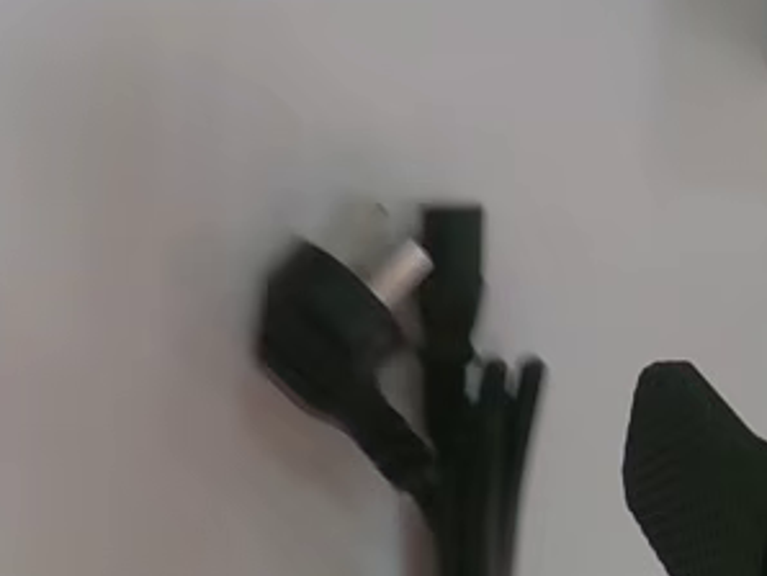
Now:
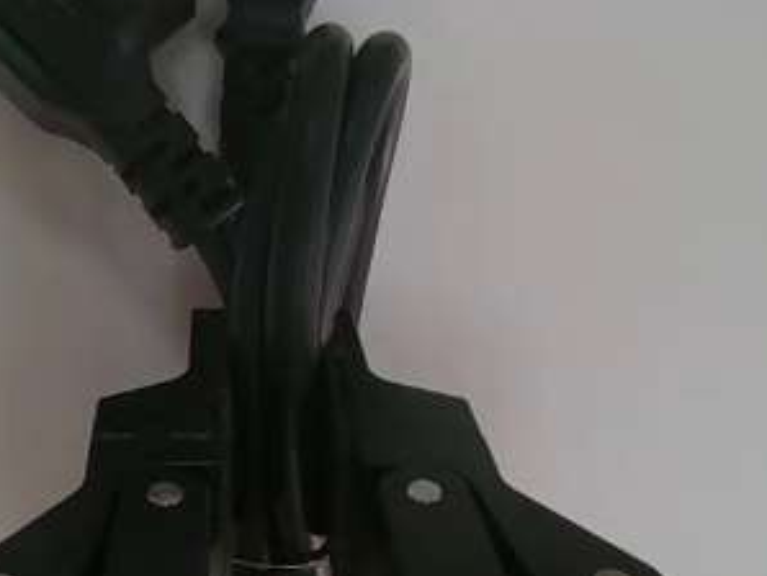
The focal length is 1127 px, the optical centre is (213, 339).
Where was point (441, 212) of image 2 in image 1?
[584, 503]
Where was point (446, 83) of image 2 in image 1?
[586, 422]
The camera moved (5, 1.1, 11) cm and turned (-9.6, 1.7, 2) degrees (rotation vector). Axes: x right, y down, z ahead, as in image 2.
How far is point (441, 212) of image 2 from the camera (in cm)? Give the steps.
Same point in image 1: (584, 503)
Lens distortion: small
Corrected for the turn = (584, 503) rotated by (9.6, -1.7, -2) degrees = (546, 300)
Parallax in x = 546 - 441 = 105 px
Pixels from centre = 546 - 213 = 333 px
Depth = (focal length * move right - pixels from centre * move ahead) / parallax = (1127 * 5 - 333 * 11) / 105 = (5635 - 3663) / 105 = 1972 / 105 = 18.8 cm
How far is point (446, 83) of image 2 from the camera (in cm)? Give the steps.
Same point in image 1: (586, 422)
Lens distortion: small
Corrected for the turn = (586, 422) rotated by (9.6, -1.7, -2) degrees = (549, 220)
Parallax in y = 220 - 83 = 137 px
Pixels from centre = 220 - 339 = -119 px
Depth = (focal length * move down - pixels from centre * move ahead) / parallax = (1127 * 1.1 - (-119) * 11) / 137 = (1239.7 - (-1309)) / 137 = 2548.7 / 137 = 18.6 cm
